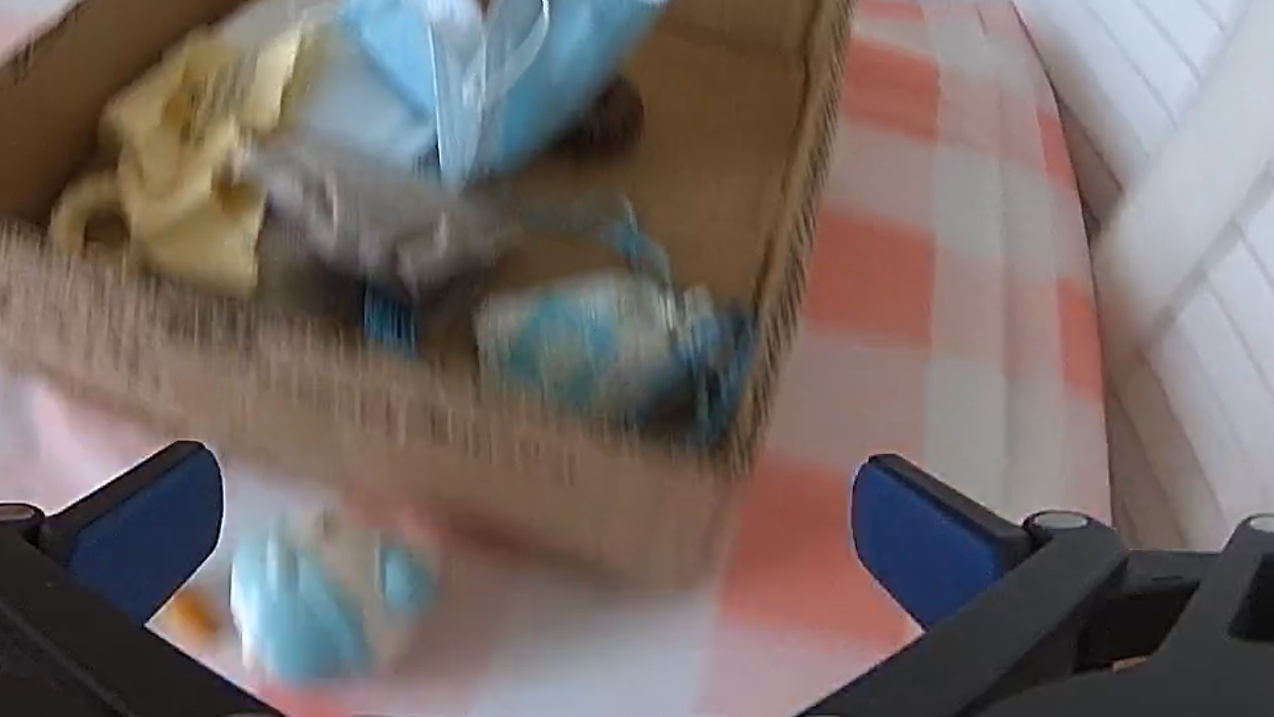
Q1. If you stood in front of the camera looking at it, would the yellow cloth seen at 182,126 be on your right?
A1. Yes.

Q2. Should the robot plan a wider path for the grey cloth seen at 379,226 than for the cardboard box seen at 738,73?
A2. No.

